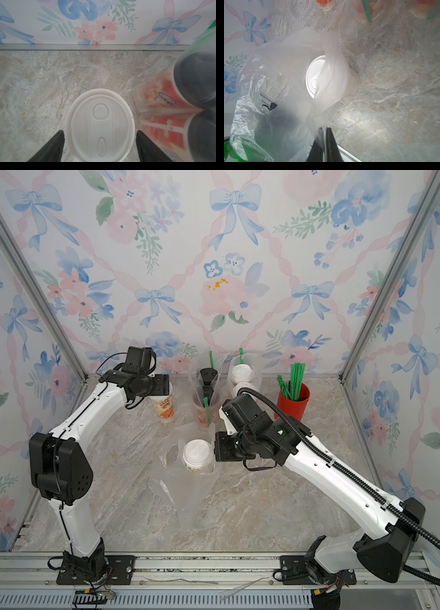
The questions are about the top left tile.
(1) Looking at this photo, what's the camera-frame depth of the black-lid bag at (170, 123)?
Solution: 169 mm.
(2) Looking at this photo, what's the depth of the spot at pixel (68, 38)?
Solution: 317 mm.
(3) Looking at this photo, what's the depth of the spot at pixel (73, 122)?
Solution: 99 mm.
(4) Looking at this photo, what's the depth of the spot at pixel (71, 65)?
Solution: 304 mm.
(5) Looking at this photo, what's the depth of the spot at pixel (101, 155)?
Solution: 95 mm.
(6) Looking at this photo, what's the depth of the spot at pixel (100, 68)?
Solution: 317 mm.
